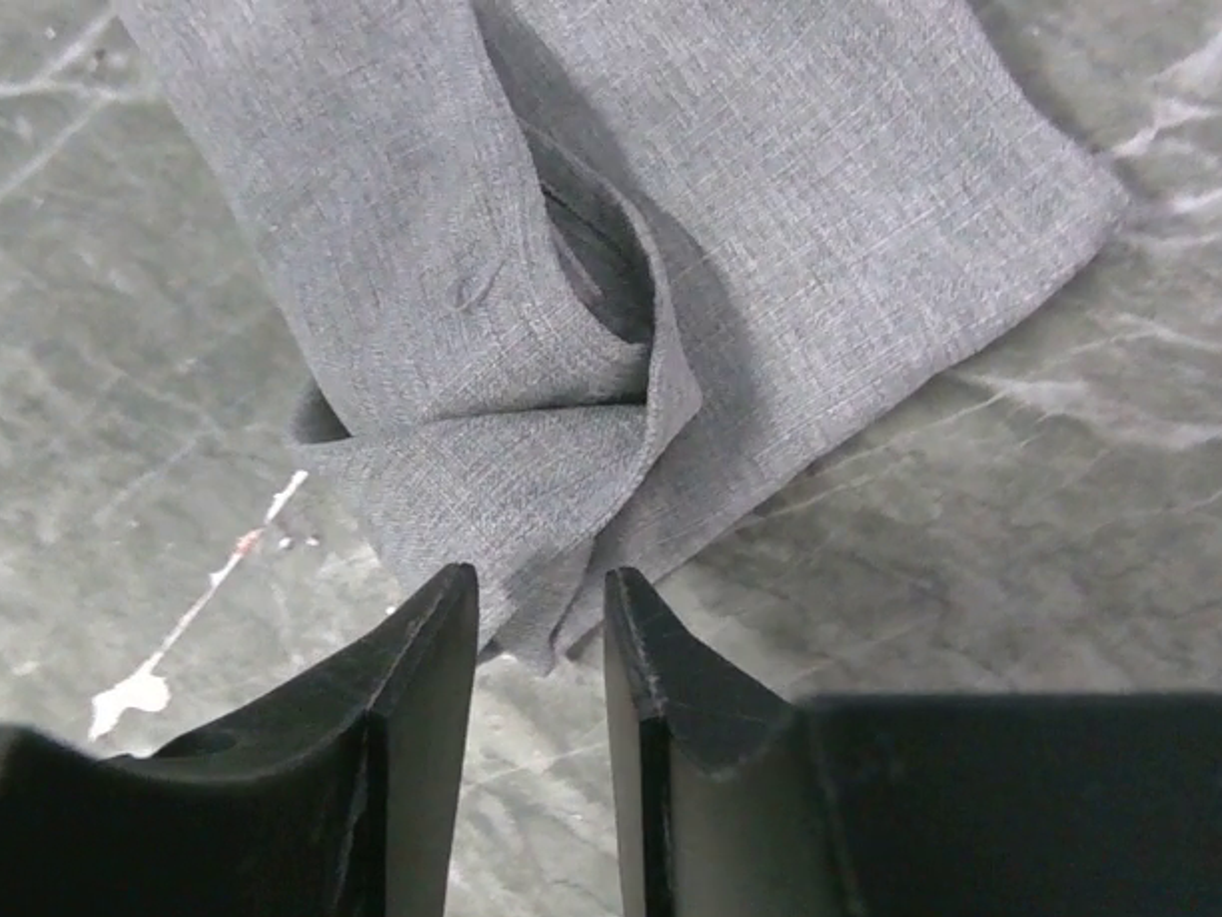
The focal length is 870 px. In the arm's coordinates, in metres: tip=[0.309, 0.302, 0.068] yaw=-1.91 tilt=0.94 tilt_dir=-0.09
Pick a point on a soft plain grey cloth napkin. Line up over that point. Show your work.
Soft plain grey cloth napkin: at (643, 228)
Spot straight below the gripper: (582, 573)
Gap right in the picture ≈ 0.009 m
Gap up in the picture ≈ 0.071 m
Picture right, in the arm's axes = (cos(yaw), sin(yaw)) = (cos(-1.91), sin(-1.91)) = (-0.333, -0.943)
Picture up, in the arm's axes = (-sin(yaw), cos(yaw)) = (0.943, -0.333)
Move = gap right * picture right + gap up * picture up = 0.009 * (-0.333, -0.943) + 0.071 * (0.943, -0.333) = (0.064, -0.032) m
Goal = tip + move = (0.309, 0.302) + (0.064, -0.032) = (0.373, 0.270) m
Length of the move = sqrt(0.064^2 + (-0.032)^2) = 0.072 m
Lined up to begin with (within 0.02 m)? 0.072 >= 0.02, so no
